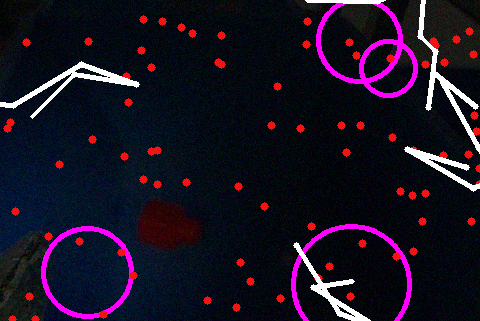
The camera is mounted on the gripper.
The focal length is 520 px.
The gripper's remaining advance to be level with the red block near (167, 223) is 30.4 cm.
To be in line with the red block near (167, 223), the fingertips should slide 6.0 cm to the left.
